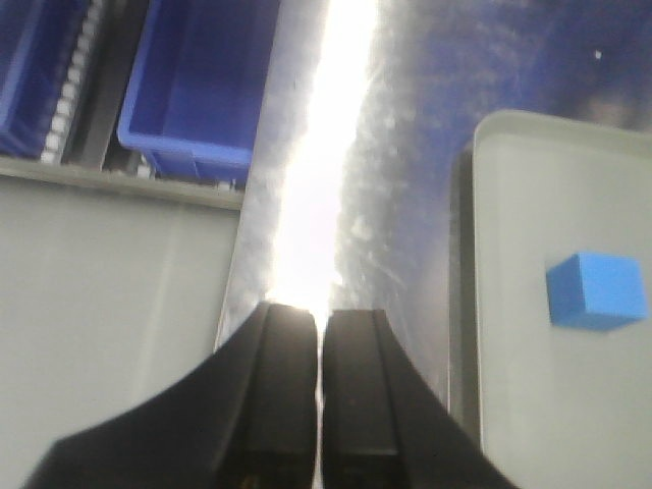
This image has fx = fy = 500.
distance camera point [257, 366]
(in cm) 8.9 centimetres.
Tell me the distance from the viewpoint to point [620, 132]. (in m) 0.339 metres.
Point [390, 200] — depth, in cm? 32.0 centimetres.
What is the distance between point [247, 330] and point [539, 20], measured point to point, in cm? 40.1 centimetres.
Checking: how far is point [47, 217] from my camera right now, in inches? 40.0 inches.
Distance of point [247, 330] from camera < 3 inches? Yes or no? No.
